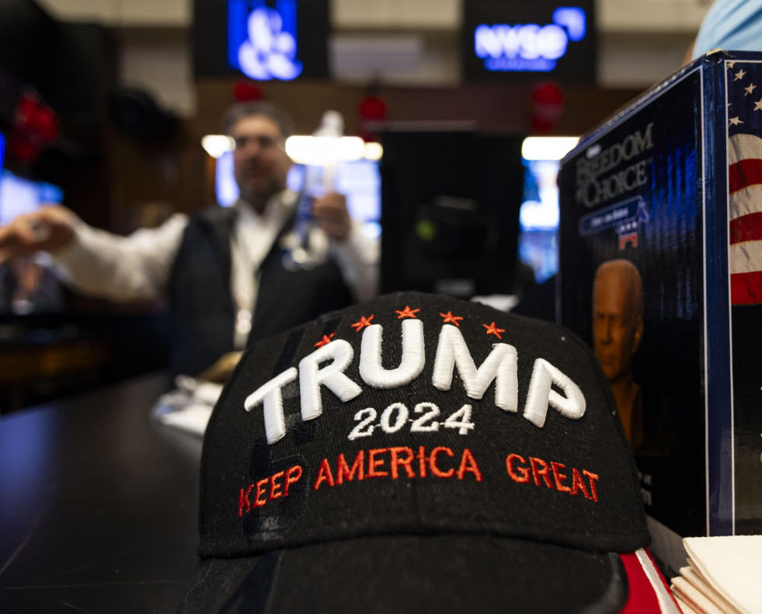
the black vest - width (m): 0.48
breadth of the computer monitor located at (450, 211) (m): 0.37
